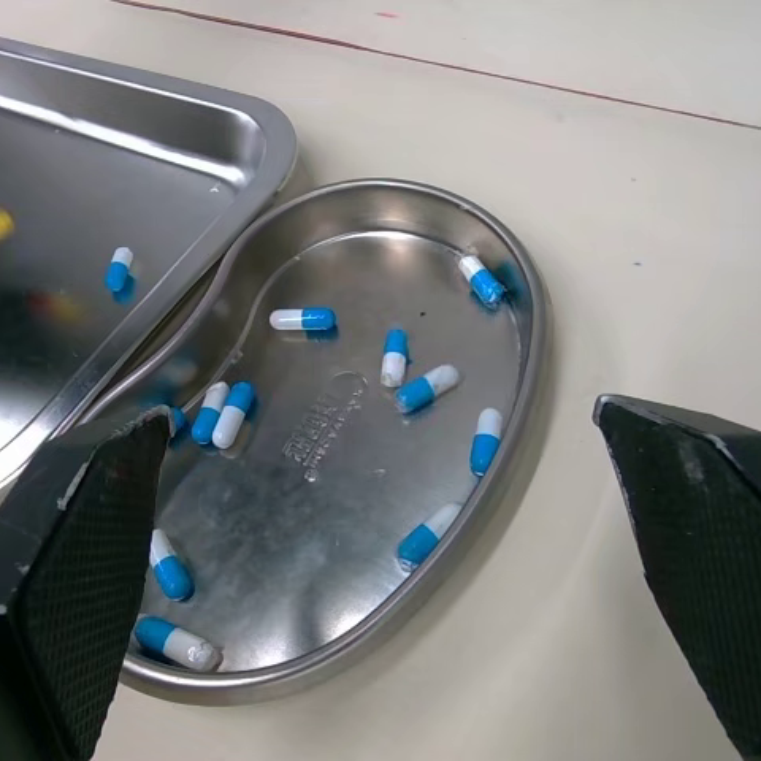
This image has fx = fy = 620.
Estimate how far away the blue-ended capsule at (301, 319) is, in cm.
21.9
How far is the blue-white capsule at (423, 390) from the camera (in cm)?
19.1
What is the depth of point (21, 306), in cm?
24.6
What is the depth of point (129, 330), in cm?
20.0
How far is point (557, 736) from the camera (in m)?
0.133
